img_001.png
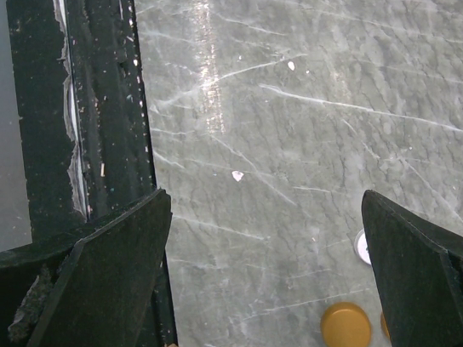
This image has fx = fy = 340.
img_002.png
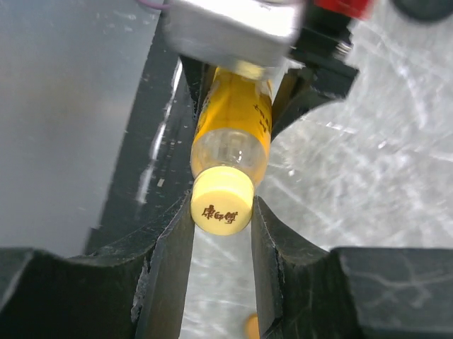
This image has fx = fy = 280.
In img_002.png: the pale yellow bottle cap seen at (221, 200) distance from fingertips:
0.021 meters.
